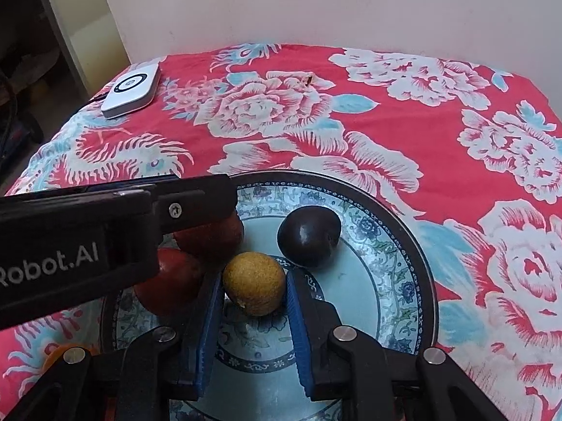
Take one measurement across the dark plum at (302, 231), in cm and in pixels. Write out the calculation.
True span ≈ 2.5 cm
Edges: (283, 222), (335, 248)
Span in the image = sqrt((335 - 283)^2 + (248 - 222)^2) = 58 px
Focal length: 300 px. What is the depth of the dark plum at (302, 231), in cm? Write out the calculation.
Depth = focal length * true span / span in the image = 300 * 2.5 / 58 = 12.9 cm
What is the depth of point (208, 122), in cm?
23.3
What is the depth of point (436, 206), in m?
0.147
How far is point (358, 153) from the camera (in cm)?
18.5
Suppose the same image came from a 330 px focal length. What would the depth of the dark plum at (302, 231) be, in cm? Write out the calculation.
Depth = focal length * true span / span in the image = 330 * 2.5 / 58 = 14.2 cm
